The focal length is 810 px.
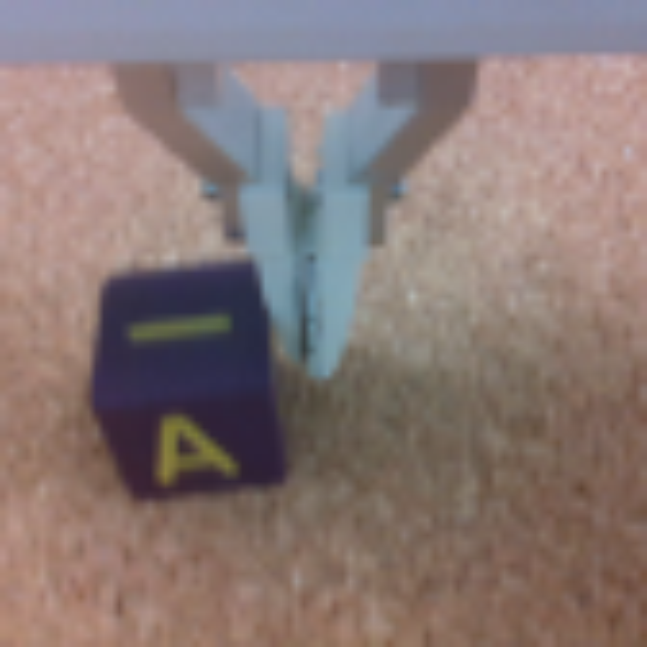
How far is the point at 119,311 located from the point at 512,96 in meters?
0.161

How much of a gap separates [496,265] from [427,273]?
0.061 feet

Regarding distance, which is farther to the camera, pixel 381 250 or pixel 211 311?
pixel 381 250

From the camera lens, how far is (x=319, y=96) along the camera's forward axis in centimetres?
27.4

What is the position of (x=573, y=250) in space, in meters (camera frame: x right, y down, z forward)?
(0.066, -0.020, 0.221)

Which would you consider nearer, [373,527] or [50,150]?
[373,527]

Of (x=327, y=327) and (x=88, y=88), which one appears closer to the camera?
(x=327, y=327)

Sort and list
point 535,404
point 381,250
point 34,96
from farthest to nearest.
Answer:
point 34,96
point 381,250
point 535,404

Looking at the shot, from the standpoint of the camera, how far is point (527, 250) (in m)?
0.222

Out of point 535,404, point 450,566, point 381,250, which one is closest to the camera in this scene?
point 450,566

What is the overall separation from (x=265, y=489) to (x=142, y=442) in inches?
1.22

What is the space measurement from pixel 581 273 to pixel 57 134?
0.171m

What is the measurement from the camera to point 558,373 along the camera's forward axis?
0.194 m

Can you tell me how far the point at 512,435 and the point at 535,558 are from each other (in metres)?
0.029

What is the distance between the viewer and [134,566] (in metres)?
0.168

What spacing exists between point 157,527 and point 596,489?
94 mm

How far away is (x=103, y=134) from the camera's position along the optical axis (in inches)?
10.46

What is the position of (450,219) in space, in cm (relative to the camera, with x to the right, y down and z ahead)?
(3.4, -3.0, 23.1)

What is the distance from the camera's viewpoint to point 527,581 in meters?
0.162

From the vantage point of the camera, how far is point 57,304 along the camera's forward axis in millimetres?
218

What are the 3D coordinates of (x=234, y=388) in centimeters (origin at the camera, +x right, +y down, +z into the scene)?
(-1.8, 1.2, 15.4)

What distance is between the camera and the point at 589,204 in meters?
0.232

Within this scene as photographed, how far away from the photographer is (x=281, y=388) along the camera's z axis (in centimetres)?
19.5
